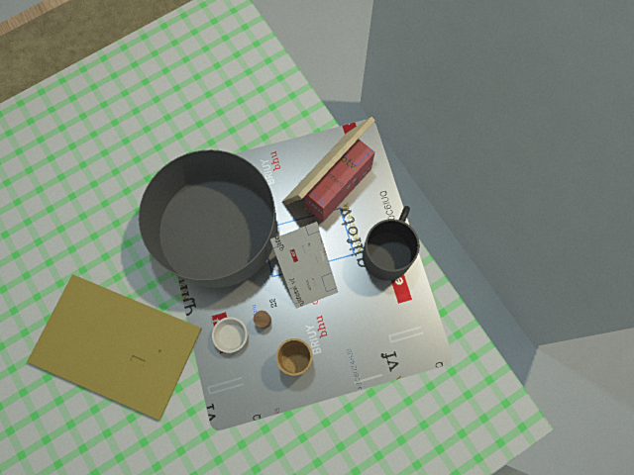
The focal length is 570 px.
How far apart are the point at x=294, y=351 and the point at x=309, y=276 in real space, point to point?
Approx. 111 millimetres
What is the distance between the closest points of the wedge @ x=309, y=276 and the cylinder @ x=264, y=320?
Approx. 39 millimetres
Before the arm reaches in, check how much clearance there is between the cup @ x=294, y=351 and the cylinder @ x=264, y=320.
Approx. 37 millimetres
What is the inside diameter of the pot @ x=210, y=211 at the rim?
Approx. 186 millimetres
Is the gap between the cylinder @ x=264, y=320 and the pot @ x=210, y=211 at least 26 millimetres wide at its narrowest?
Yes
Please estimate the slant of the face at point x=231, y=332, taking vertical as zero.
Approx. 90 degrees
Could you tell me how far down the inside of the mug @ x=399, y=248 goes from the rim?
Approx. 63 millimetres
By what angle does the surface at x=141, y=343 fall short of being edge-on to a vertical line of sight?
Approx. 90 degrees
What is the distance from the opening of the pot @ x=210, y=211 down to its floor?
Approx. 86 millimetres
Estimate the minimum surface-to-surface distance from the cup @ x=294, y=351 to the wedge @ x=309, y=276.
Approx. 50 millimetres
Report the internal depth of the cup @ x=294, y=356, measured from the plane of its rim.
Approx. 48 millimetres
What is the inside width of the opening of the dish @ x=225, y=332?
Approx. 45 millimetres
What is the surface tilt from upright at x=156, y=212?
Approx. 4 degrees
